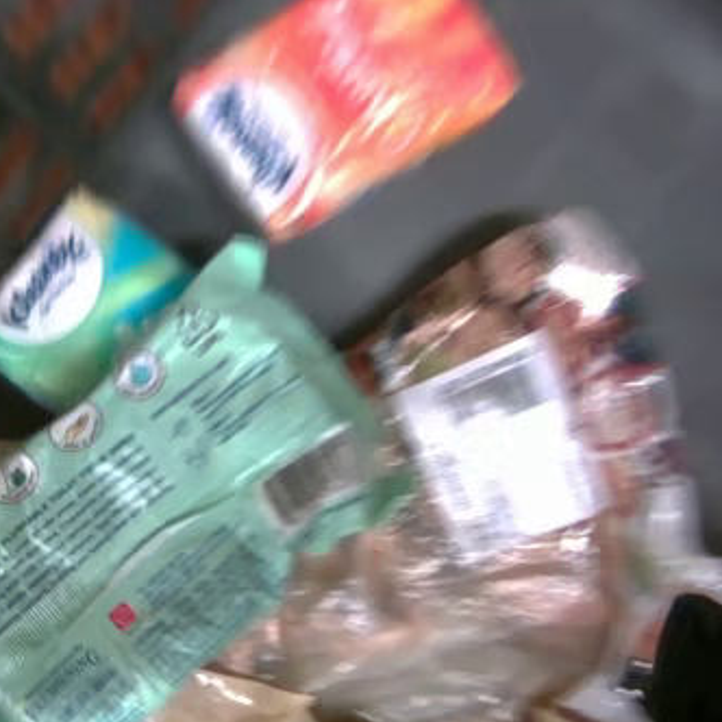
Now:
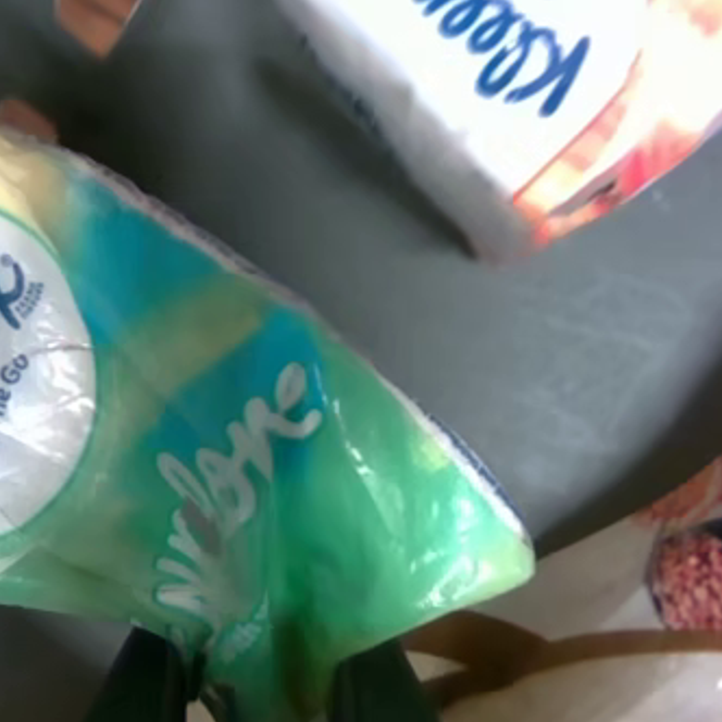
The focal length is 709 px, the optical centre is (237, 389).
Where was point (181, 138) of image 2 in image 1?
[132, 171]
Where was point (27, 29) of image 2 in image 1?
[74, 126]
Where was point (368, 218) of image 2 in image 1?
[218, 220]
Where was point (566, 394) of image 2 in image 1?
[299, 311]
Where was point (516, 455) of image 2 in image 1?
hidden
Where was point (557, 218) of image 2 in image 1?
[284, 232]
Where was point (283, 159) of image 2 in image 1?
[181, 187]
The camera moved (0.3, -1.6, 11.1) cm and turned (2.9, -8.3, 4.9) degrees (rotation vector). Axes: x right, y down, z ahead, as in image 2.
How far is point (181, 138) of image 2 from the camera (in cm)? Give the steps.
Match in image 1: (132, 171)
Lens distortion: small
Without the rotation = (132, 171) rotated by (-2.9, 8.3, -4.9) degrees = (220, 217)
Disparity in y = 217 - 138 = 79 px
Pixels from centre = 217 - 389 = -172 px
Depth = (focal length * move down - pixels from centre * move ahead) / disparity = (709 * (-1.6) - (-172) * 11.1) / 79 = (-1134.4 - (-1909.2)) / 79 = 774.8 / 79 = 9.8 cm
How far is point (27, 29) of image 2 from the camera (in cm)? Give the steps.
Match in image 1: (74, 126)
Lens distortion: small
Without the rotation = (74, 126) rotated by (-2.9, 8.3, -4.9) degrees = (162, 182)
Disparity in y = 182 - 29 = 153 px
Pixels from centre = 182 - 389 = -207 px
Depth = (focal length * move down - pixels from centre * move ahead) / disparity = (709 * (-1.6) - (-207) * 11.1) / 153 = (-1134.4 - (-2297.7)) / 153 = 1163.3 / 153 = 7.6 cm
